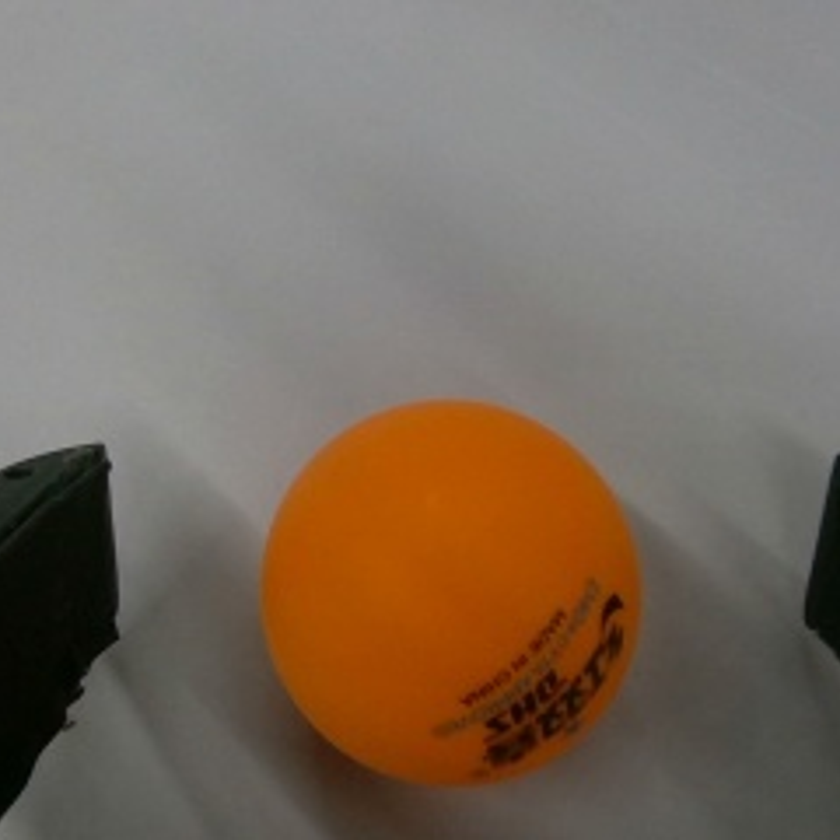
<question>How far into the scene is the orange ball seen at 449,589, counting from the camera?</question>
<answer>The camera is 2.6 inches from the orange ball seen at 449,589.</answer>
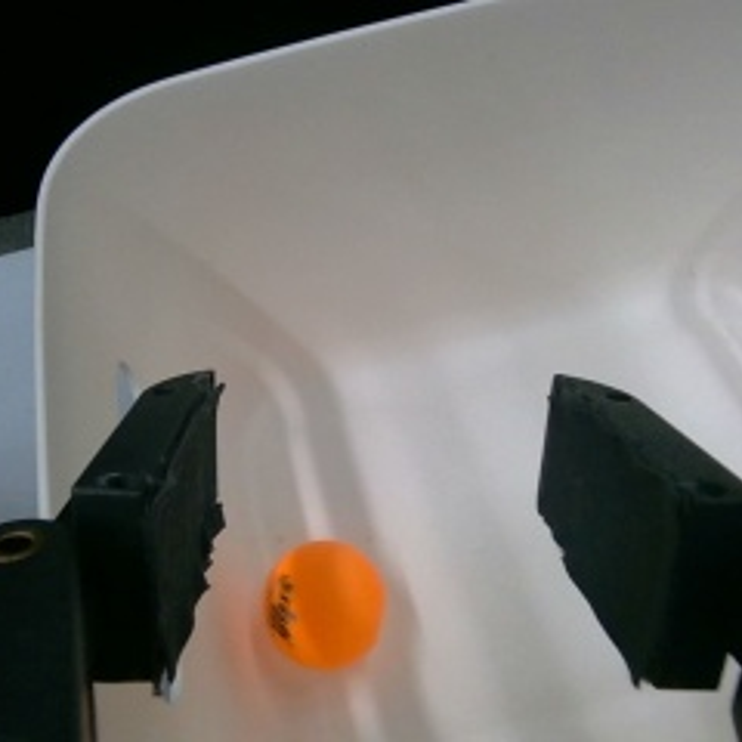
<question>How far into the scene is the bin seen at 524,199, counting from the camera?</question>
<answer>The camera is 9.2 inches from the bin seen at 524,199.</answer>
